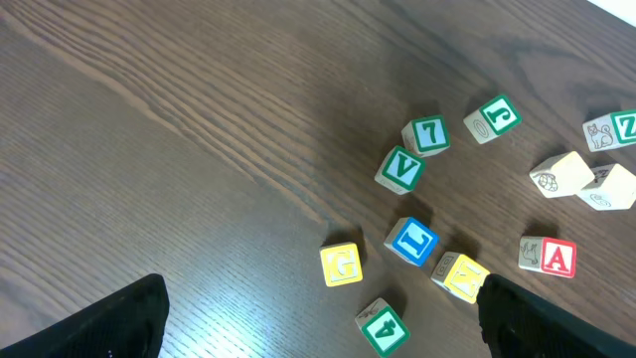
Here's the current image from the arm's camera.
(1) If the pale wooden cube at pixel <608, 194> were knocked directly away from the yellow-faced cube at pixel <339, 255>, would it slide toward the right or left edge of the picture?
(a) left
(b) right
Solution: (b) right
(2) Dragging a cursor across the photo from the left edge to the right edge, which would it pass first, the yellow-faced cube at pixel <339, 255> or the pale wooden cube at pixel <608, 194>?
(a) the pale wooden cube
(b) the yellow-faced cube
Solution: (b) the yellow-faced cube
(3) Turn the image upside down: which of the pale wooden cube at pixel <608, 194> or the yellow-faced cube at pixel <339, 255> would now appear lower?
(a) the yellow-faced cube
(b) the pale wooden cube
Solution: (b) the pale wooden cube
